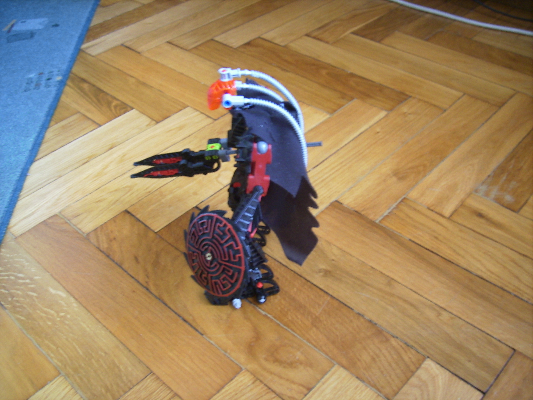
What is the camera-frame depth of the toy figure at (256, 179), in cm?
45.7
